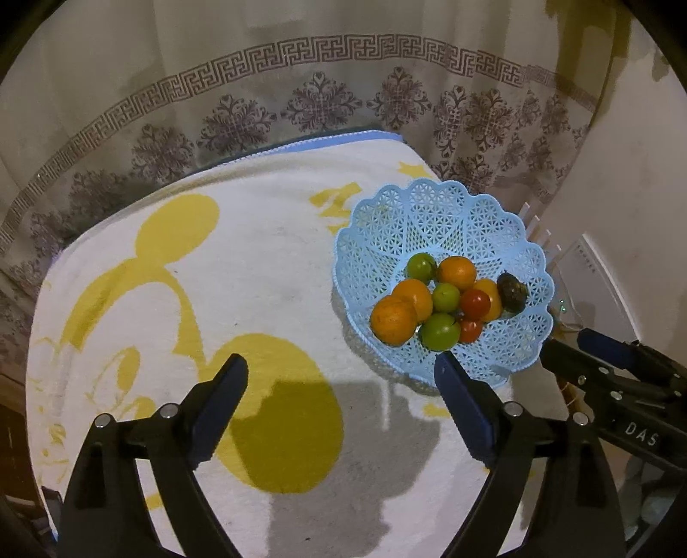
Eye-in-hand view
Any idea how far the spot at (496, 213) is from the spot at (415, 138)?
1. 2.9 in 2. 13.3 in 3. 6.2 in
2. 13.3 in
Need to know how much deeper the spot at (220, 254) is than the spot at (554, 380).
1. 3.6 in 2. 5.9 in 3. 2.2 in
1. 3.6 in
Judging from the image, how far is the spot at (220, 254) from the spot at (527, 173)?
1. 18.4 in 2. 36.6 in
2. 36.6 in
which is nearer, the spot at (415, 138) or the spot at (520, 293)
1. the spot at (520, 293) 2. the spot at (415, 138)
1. the spot at (520, 293)
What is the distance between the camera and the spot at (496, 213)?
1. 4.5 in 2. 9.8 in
2. 9.8 in
